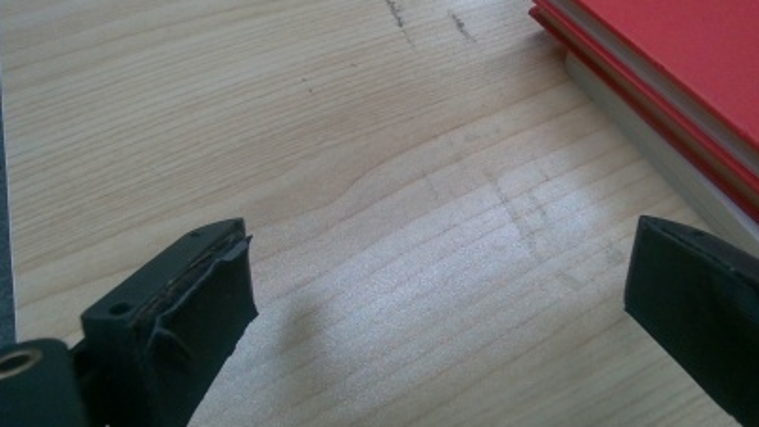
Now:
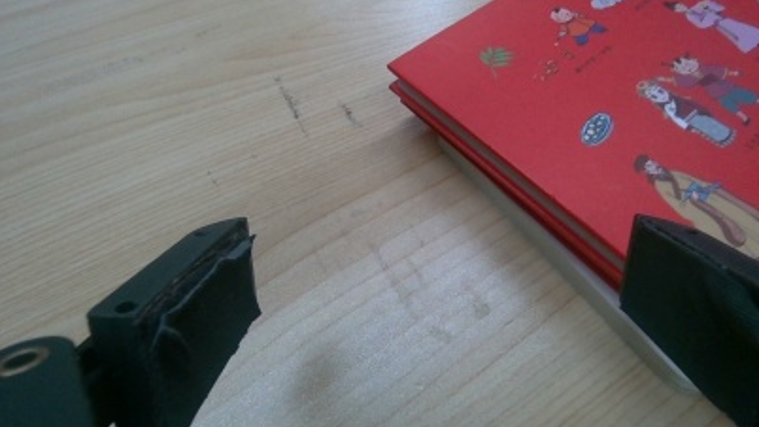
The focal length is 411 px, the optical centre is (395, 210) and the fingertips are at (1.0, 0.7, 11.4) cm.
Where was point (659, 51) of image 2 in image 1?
out of view
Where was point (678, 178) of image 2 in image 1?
out of view
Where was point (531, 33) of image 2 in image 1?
out of view
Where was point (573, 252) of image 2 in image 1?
[738, 201]
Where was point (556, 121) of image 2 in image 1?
[747, 40]
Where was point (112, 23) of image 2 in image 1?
out of view
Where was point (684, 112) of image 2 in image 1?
out of view
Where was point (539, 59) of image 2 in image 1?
out of view
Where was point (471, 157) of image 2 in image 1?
[619, 82]
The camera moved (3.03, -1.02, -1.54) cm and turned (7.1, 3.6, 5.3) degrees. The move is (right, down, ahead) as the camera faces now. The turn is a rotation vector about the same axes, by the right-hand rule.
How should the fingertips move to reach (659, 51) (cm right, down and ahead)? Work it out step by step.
In image 1: out of view, so can't triangulate
Depth by eye: about 15.0 cm
Right of the camera: about 9.8 cm
Down from the camera: about -5.8 cm
From the fingertips = (right, down, depth) - fingertips = (9.8, -5.8, 15.0) - (1.0, 0.7, 11.4) = (8.8, -6.5, 3.6) cm
Would the fingertips close on that exact spot? no
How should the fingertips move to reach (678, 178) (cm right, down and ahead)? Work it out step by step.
In image 1: out of view, so can't triangulate
Depth by eye: about 12.4 cm
Right of the camera = (x - centre x) * depth / focal length = (678 - 395) * 12.4 / 411 = 8.5 cm
Down from the camera = (y - centre y) * depth / focal length = (178 - 210) * 12.4 / 411 = -1.0 cm
From the fingertips = (right, down, depth) - fingertips = (8.5, -1.0, 12.4) - (1.0, 0.7, 11.4) = (7.5, -1.7, 1.0) cm
Would the fingertips close on that exact spot? no
